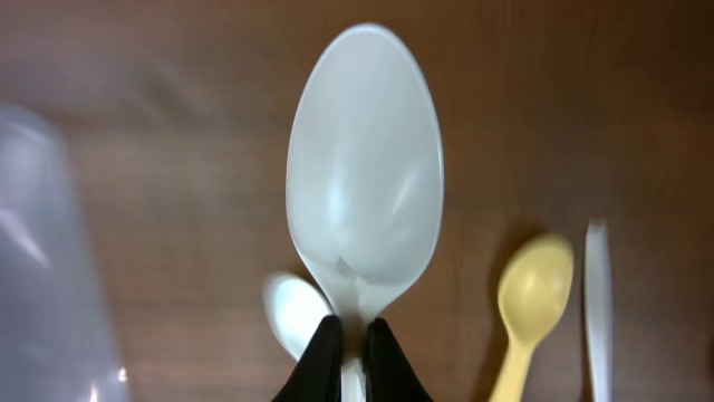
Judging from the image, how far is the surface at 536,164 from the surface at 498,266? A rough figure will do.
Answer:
~0.06 meters
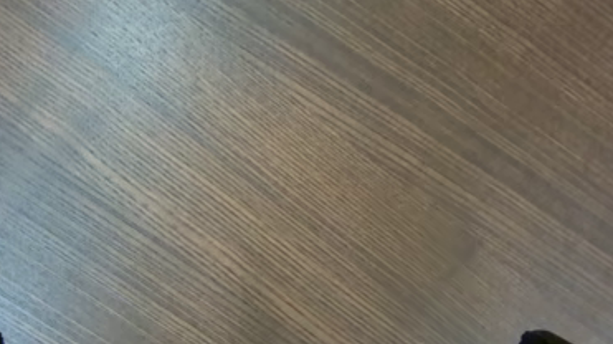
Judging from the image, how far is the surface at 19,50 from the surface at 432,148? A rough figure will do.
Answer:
~0.22 meters
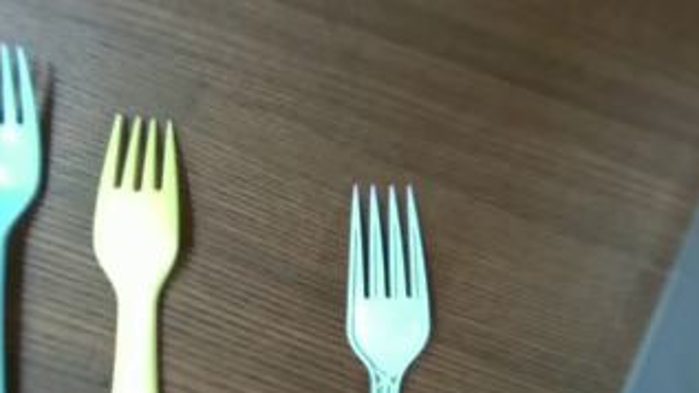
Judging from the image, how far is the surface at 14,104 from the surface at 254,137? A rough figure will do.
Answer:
~0.08 meters
